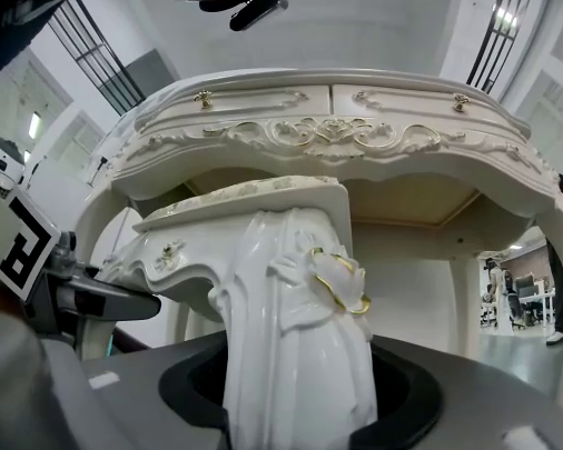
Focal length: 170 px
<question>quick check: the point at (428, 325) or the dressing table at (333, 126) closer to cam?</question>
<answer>the dressing table at (333, 126)</answer>
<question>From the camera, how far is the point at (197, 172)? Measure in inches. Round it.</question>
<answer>9 inches</answer>
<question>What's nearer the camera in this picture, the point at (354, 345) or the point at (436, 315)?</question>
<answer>the point at (354, 345)</answer>
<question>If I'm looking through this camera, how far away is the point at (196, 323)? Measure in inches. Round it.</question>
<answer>20 inches</answer>
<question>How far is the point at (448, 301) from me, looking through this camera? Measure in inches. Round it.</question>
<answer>13 inches</answer>
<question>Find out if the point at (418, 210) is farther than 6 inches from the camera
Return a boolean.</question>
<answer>true</answer>
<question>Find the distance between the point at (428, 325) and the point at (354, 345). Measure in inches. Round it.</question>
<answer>22 inches</answer>
